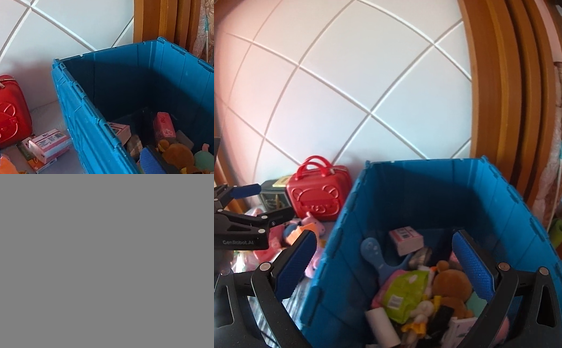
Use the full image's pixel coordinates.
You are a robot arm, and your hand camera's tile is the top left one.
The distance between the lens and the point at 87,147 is 307mm.
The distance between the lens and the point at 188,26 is 830mm.
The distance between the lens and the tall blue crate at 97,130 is 260mm.
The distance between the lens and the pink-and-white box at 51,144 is 481mm.
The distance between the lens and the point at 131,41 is 857mm.
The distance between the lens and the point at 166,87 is 611mm.
